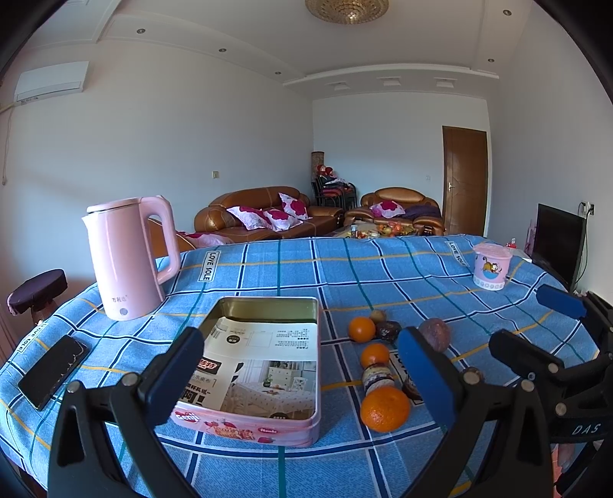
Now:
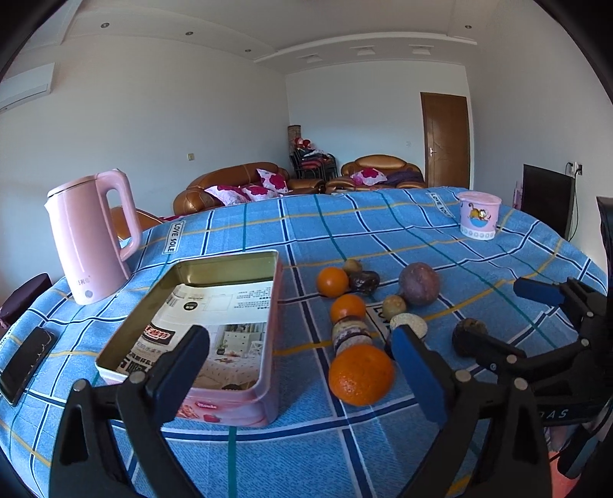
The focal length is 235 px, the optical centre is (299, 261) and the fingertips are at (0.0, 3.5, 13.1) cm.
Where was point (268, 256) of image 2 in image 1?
[307, 302]
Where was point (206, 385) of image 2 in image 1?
[256, 413]
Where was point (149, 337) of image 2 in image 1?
[199, 367]
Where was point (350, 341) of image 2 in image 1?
[378, 383]
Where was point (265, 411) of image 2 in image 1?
[312, 435]
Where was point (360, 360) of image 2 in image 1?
[386, 399]
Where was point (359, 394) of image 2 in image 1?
[384, 424]
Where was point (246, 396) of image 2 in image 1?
[303, 424]
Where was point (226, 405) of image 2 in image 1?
[285, 431]
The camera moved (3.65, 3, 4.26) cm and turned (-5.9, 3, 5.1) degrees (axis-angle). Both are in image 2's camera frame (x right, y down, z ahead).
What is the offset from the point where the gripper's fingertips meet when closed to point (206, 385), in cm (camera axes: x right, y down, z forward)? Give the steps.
In image 1: (256, 413)
Lens distortion: too large to triangulate
Depth by eye ≈ 16.3 cm
Right of the camera ≈ -7.7 cm
Down from the camera ≈ 10.2 cm
From the fingertips = (right, down, depth) - fingertips = (-7.7, 10.2, 16.3) - (0.0, 3.5, 13.1) = (-7.7, 6.7, 3.2) cm
Between the fingers? no
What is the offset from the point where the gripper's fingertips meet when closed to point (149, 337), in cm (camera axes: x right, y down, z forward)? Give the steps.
In image 1: (199, 367)
Lens distortion: too large to triangulate
Depth by eye ≈ 20.5 cm
Right of the camera ≈ -16.1 cm
Down from the camera ≈ 8.1 cm
From the fingertips = (right, down, depth) - fingertips = (-16.1, 8.1, 20.5) - (0.0, 3.5, 13.1) = (-16.1, 4.6, 7.4) cm
Between the fingers? no
